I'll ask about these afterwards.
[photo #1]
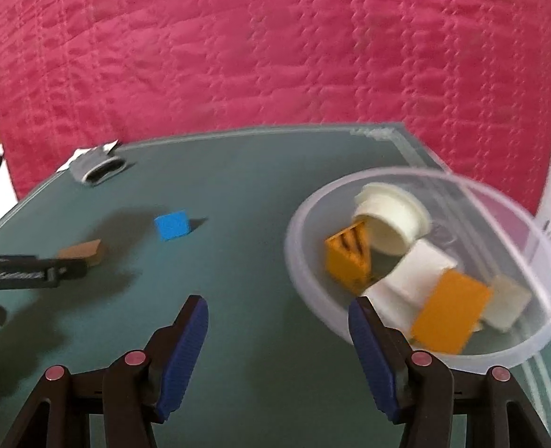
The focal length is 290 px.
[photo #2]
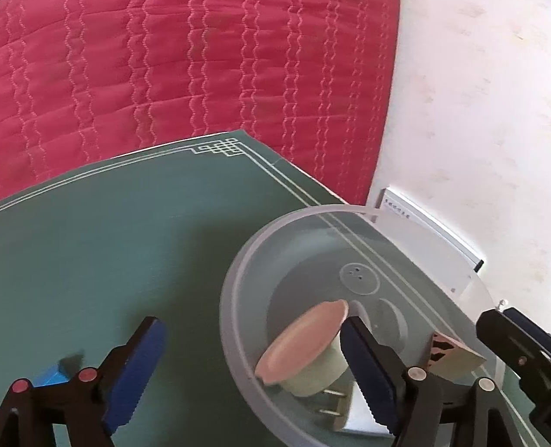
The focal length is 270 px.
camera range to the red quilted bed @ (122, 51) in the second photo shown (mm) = 301
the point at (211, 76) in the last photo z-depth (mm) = 413
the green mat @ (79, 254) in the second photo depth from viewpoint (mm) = 207
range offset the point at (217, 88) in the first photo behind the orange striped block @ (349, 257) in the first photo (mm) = 360
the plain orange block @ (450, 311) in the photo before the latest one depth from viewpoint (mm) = 120
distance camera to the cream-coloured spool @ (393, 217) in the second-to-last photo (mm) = 192
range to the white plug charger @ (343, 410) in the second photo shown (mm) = 121
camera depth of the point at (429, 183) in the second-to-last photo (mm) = 272
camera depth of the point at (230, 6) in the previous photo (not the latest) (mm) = 448
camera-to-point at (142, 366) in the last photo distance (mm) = 78
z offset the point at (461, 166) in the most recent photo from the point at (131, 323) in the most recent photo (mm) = 438
